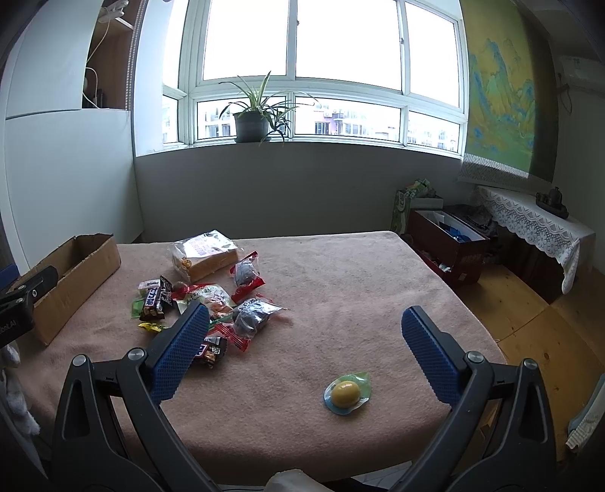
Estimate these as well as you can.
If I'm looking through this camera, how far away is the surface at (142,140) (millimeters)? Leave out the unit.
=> 758
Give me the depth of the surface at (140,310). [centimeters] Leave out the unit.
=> 26
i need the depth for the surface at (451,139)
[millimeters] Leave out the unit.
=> 1654
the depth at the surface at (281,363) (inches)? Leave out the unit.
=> 9
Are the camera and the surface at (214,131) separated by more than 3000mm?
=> no
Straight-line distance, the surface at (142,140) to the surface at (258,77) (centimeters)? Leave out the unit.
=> 94
